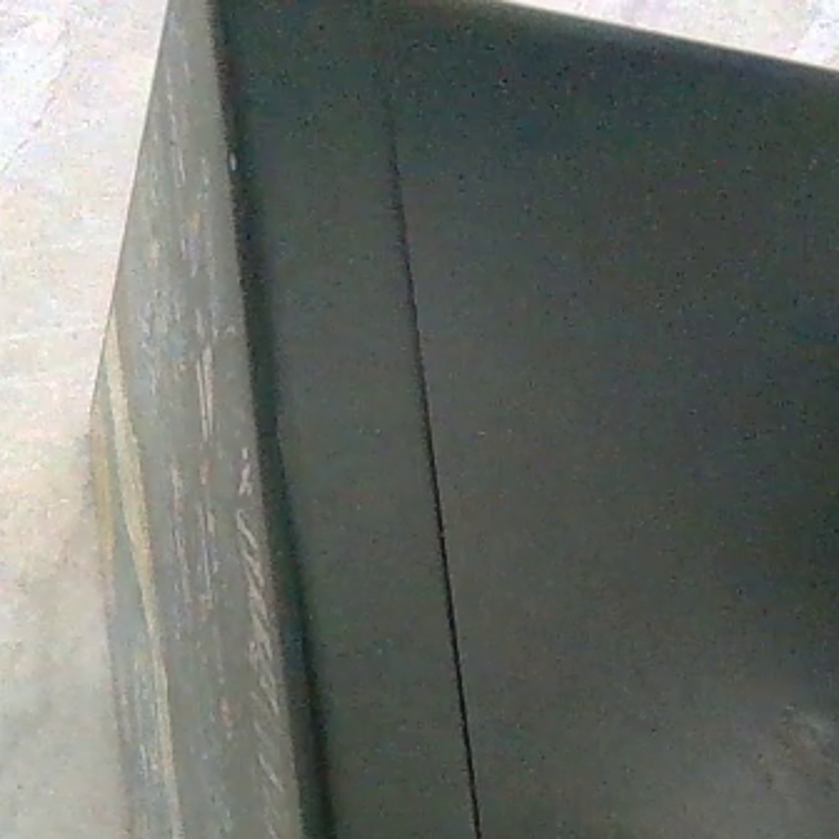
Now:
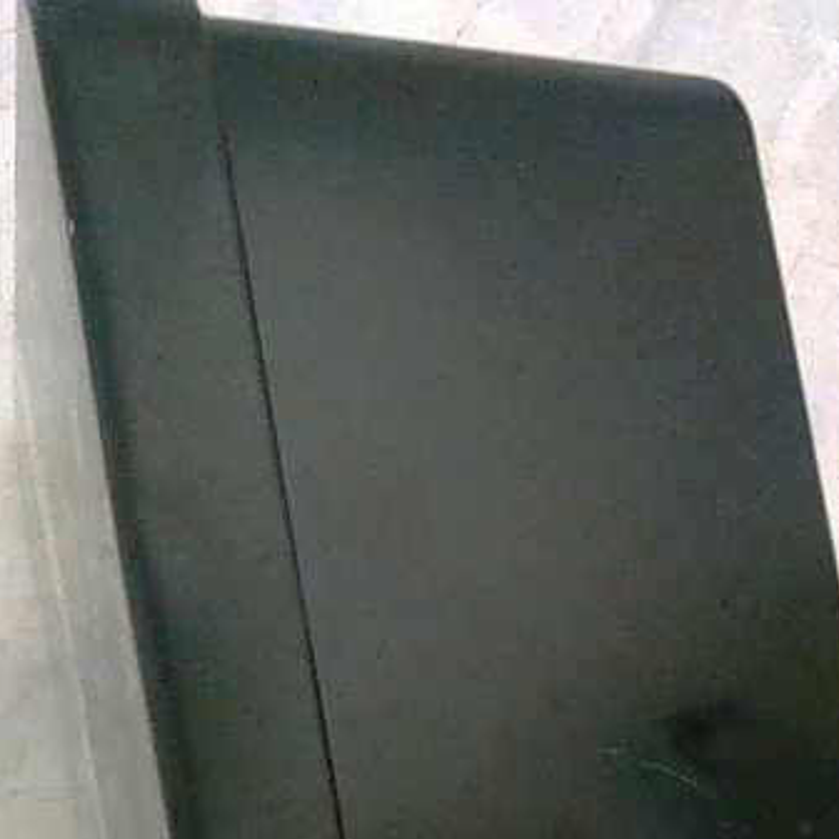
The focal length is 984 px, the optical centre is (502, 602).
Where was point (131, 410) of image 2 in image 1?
moved
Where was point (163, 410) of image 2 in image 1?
moved
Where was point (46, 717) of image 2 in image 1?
[36, 770]
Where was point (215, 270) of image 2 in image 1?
moved
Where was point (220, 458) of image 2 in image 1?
moved
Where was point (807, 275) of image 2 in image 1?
hidden
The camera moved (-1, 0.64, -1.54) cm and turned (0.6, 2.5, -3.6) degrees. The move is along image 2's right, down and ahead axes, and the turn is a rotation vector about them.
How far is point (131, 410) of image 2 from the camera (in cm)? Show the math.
Match in image 1: it moved, so can't triangulate
Depth by eye ≈ 8.7 cm
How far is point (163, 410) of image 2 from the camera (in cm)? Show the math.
Match in image 1: it moved, so can't triangulate
Depth by eye ≈ 8.9 cm
